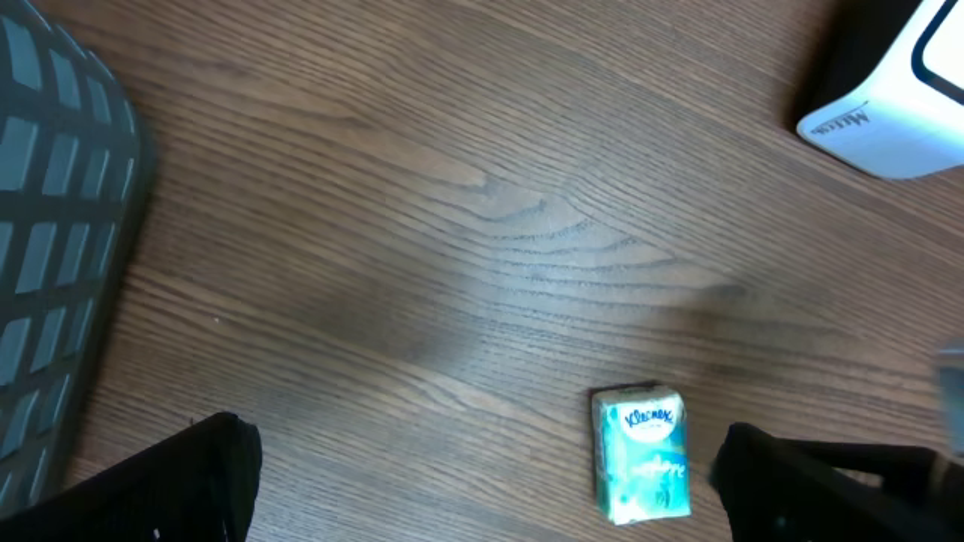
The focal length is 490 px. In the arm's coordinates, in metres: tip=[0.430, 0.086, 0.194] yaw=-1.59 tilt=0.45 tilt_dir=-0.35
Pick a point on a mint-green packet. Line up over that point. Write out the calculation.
Mint-green packet: at (637, 413)
Going straight down, the gripper lands at: (431, 317)
Error right in the picture ≈ 0.119 m
Error up in the picture ≈ -0.054 m
Picture right, in the arm's axes = (cos(yaw), sin(yaw)) = (cos(-1.59), sin(-1.59)) = (-0.019, -1.000)
Picture up, in the arm's axes = (-sin(yaw), cos(yaw)) = (1.000, -0.019)
Move = error right × picture right + error up × picture up = 0.119 × (-0.019, -1.000) + (-0.054) × (1.000, -0.019) = (-0.056, -0.118) m
New position = tip + move = (0.430, 0.086) + (-0.056, -0.118) = (0.374, -0.032) m
Length of the move = √((-0.056)² + (-0.118)²) = 0.131 m
Already lined up (within 0.02 m)? 0.131 ≥ 0.02, so no
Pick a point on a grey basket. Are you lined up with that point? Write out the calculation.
Grey basket: at (76, 149)
Going straight down, the gripper lands at: (431, 317)
Error right in the picture ≈ -0.138 m
Error up in the picture ≈ 0.075 m
Picture right, in the arm's axes = (cos(yaw), sin(yaw)) = (cos(-1.59), sin(-1.59)) = (-0.019, -1.000)
Picture up, in the arm's axes = (-sin(yaw), cos(yaw)) = (1.000, -0.019)
Move = error right × picture right + error up × picture up = -0.138 × (-0.019, -1.000) + 0.075 × (1.000, -0.019) = (0.078, 0.137) m
New position = tip + move = (0.430, 0.086) + (0.078, 0.137) = (0.508, 0.223) m
Length of the move = √(0.078² + 0.137²) = 0.158 m
Lined up (within 0.02 m)? 0.158 ≥ 0.02, so no
